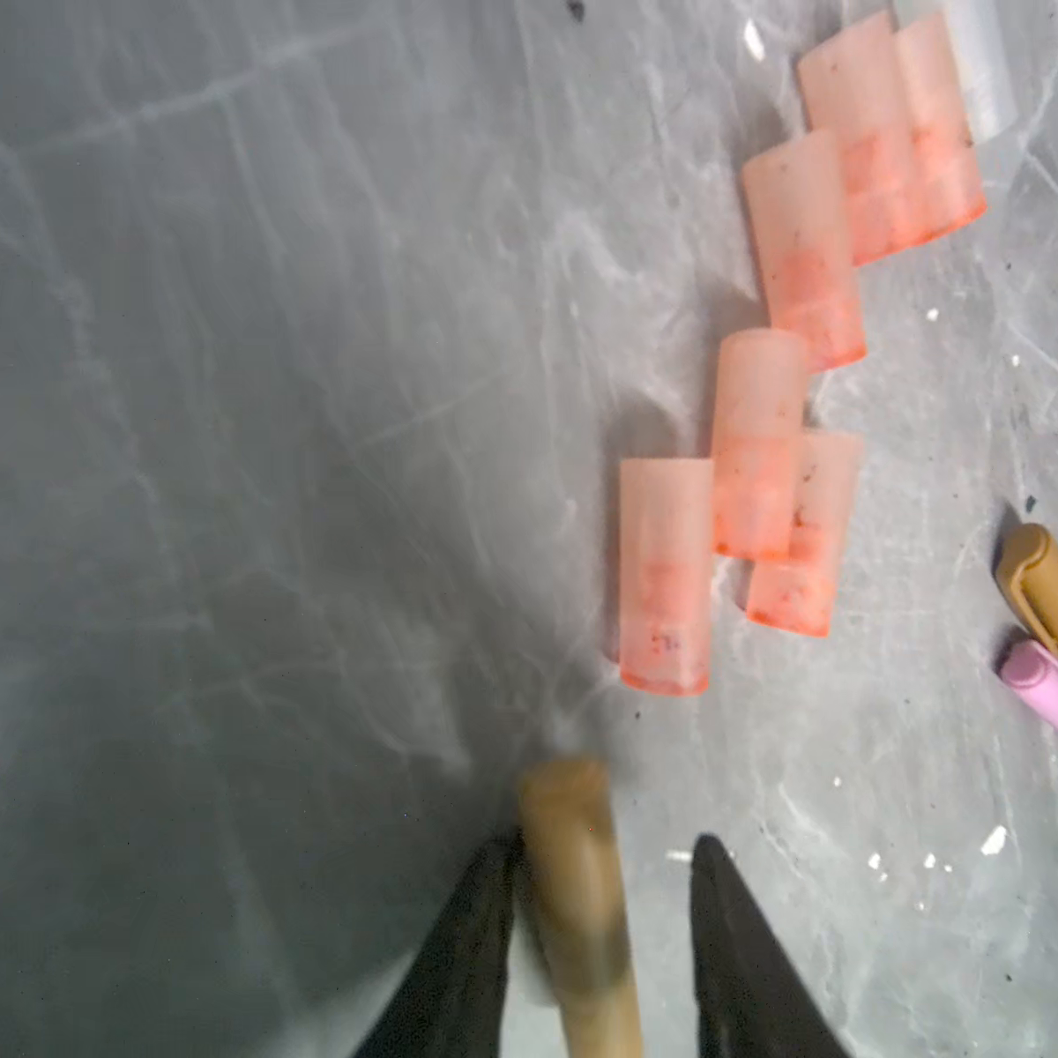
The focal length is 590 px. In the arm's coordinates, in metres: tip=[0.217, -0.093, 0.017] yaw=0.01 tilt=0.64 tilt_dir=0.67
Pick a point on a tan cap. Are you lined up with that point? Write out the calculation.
Tan cap: pixel (569, 825)
Spot straight below the gripper: (598, 878)
Error right in the picture ~ -0.007 m
Error up in the picture ~ 0.012 m
Picture right, in the arm's axes = (cos(yaw), sin(yaw)) = (cos(0.01), sin(0.01)) = (1.000, 0.010)
Picture up, in the arm's axes = (-sin(yaw), cos(yaw)) = (-0.010, 1.000)
Move = error right * picture right + error up * picture up = -0.007 * (1.000, 0.010) + 0.012 * (-0.010, 1.000) = (-0.007, 0.012) m
Target = tip + move = (0.217, -0.093) + (-0.007, 0.012) = (0.210, -0.081) m
Distance to move = sqrt((-0.007)**2 + 0.012**2) = 0.014 m
Lined up (within 0.02 m)? 0.014 < 0.02, so yes
